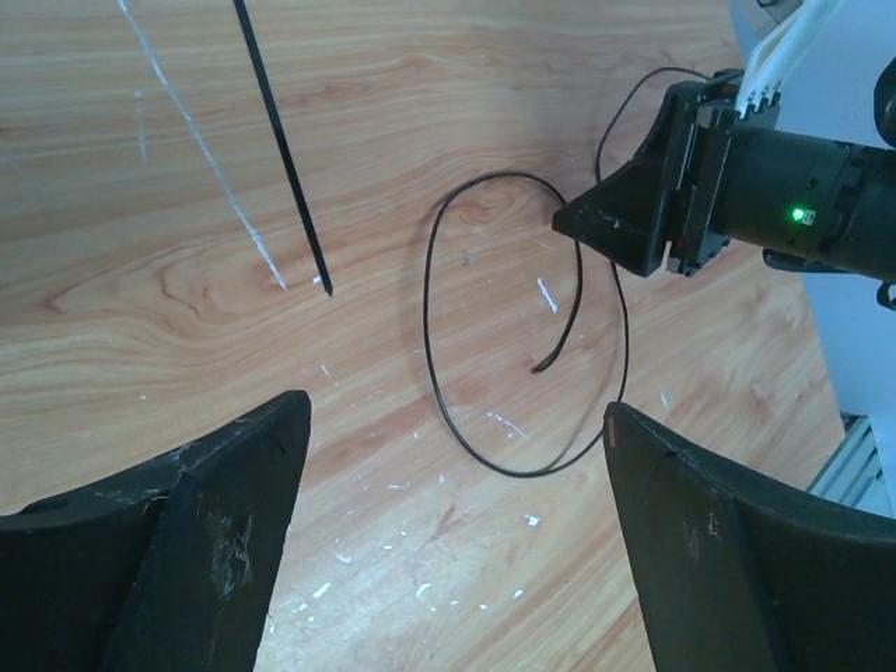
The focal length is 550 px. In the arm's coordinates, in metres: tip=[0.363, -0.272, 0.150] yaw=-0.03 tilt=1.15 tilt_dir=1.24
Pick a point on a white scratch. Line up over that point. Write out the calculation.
White scratch: pixel (259, 244)
Going straight down, the gripper lands at: (301, 419)
Gap right in the picture ~ -0.027 m
Gap up in the picture ~ 0.081 m
Picture right, in the arm's axes = (cos(yaw), sin(yaw)) = (cos(-0.03), sin(-0.03)) = (1.000, -0.030)
Picture up, in the arm's axes = (-sin(yaw), cos(yaw)) = (0.030, 1.000)
Move = gap right * picture right + gap up * picture up = -0.027 * (1.000, -0.030) + 0.081 * (0.030, 1.000) = (-0.025, 0.082) m
Goal = tip + move = (0.363, -0.272) + (-0.025, 0.082) = (0.338, -0.190) m
Length of the move = sqrt((-0.025)**2 + 0.082**2) = 0.086 m
Lined up already (within 0.02 m)? 0.086 >= 0.02, so no
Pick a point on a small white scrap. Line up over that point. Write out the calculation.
Small white scrap: pixel (552, 304)
Going straight down, the gripper lands at: (301, 419)
Gap right in the picture ~ 0.164 m
Gap up in the picture ~ 0.083 m
Picture right, in the arm's axes = (cos(yaw), sin(yaw)) = (cos(-0.03), sin(-0.03)) = (1.000, -0.030)
Picture up, in the arm's axes = (-sin(yaw), cos(yaw)) = (0.030, 1.000)
Move = gap right * picture right + gap up * picture up = 0.164 * (1.000, -0.030) + 0.083 * (0.030, 1.000) = (0.166, 0.078) m
Goal = tip + move = (0.363, -0.272) + (0.166, 0.078) = (0.529, -0.194) m
Length of the move = sqrt(0.166**2 + 0.078**2) = 0.183 m
Lined up already (within 0.02 m)? 0.183 >= 0.02, so no
